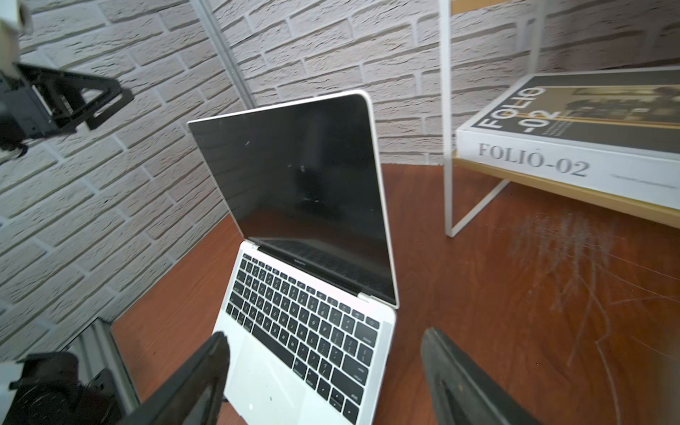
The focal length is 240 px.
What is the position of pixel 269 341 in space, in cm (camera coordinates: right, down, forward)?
(-8.7, 18.4, 35.4)

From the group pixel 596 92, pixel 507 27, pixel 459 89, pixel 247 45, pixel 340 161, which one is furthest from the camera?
pixel 247 45

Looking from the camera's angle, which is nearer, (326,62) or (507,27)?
(507,27)

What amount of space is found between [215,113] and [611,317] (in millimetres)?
992

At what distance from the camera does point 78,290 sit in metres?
0.612

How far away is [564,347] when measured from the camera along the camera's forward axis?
282 millimetres

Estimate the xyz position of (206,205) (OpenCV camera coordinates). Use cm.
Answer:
(-42.4, -0.8, 83.3)

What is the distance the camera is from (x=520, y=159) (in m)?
0.266

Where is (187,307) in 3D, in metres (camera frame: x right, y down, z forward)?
(-0.334, 0.220, 0.565)

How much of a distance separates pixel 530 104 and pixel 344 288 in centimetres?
32.1

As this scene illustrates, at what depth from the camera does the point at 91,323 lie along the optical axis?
0.641 metres

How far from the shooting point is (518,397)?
266 mm

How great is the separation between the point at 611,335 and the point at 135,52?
1.056 m

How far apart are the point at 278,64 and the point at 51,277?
780 mm

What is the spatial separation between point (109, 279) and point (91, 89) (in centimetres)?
58.0

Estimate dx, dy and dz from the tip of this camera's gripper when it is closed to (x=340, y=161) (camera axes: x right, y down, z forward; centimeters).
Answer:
(1.0, -8.9, 11.3)

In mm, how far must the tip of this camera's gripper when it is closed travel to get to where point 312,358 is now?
253

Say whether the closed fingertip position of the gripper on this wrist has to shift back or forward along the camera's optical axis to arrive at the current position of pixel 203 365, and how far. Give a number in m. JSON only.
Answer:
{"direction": "back", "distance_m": 0.018}

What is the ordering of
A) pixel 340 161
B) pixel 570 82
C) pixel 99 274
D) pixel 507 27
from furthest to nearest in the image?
pixel 99 274 → pixel 507 27 → pixel 570 82 → pixel 340 161

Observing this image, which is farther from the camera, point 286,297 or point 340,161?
point 286,297

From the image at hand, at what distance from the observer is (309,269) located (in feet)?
1.167

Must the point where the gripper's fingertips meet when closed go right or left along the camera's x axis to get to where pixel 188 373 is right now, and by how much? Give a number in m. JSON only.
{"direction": "left", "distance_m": 0.043}

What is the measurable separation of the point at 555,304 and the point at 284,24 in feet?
2.565

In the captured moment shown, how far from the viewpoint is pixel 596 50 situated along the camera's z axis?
14.45 inches

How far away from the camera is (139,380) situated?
1.525 ft

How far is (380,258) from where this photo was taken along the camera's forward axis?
0.248m

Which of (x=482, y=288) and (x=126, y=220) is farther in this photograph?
(x=126, y=220)
